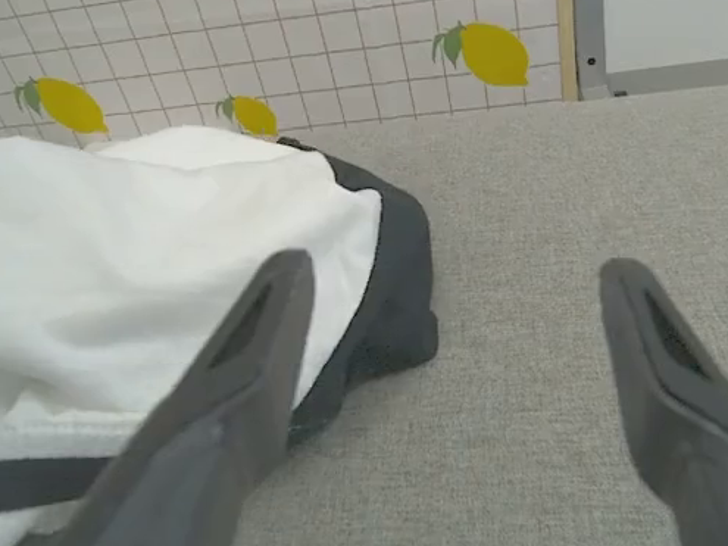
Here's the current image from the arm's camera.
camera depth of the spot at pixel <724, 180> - 13 inches
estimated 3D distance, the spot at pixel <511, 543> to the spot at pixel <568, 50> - 31 inches
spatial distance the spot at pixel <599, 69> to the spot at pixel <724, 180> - 32 inches
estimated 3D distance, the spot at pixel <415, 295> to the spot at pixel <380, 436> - 2 inches
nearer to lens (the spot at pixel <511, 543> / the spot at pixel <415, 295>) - The spot at pixel <511, 543>
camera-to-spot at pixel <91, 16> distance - 38 inches
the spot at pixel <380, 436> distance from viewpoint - 9 inches
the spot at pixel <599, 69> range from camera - 42 inches
